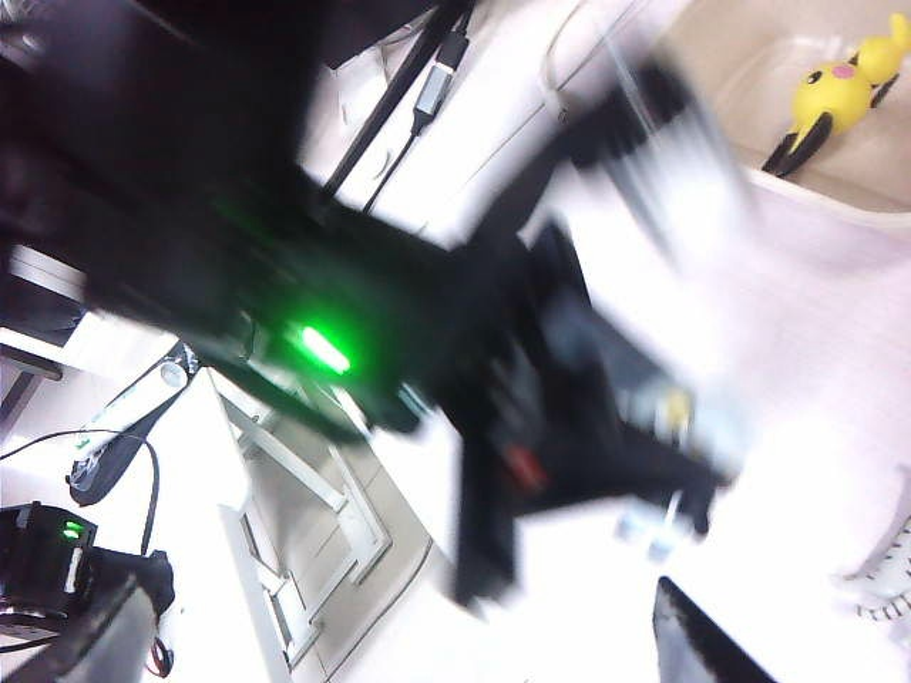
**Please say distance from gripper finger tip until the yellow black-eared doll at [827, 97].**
About 28.8 cm

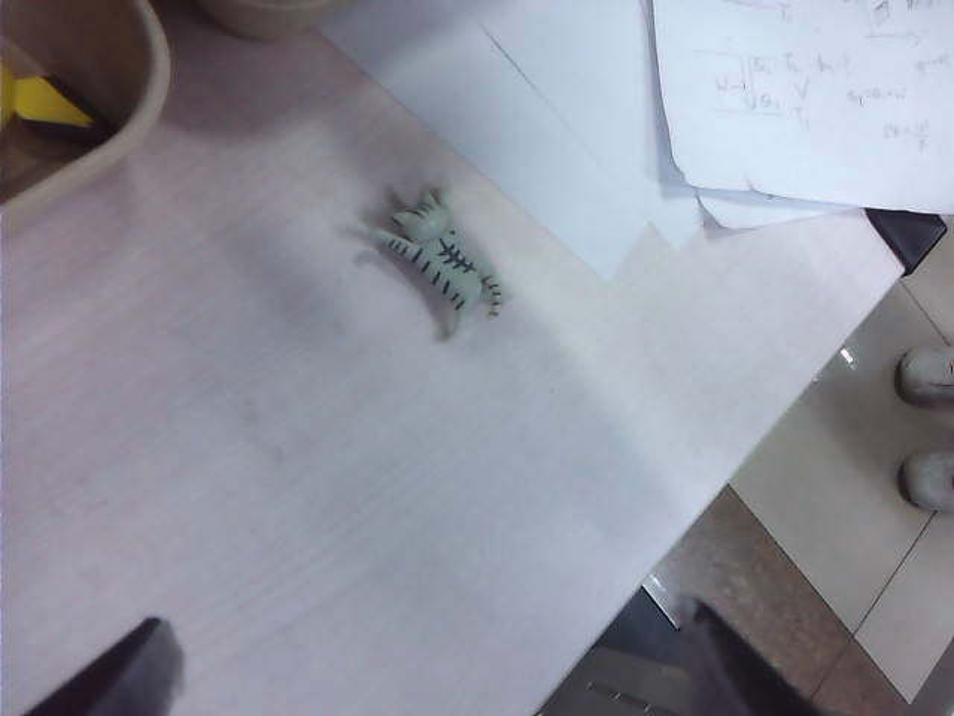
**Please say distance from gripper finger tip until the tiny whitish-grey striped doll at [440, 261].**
About 18.3 cm

